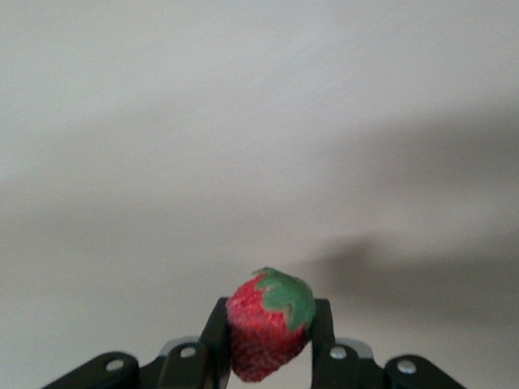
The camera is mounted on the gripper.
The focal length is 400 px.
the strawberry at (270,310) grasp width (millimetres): 29
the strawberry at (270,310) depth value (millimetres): 134
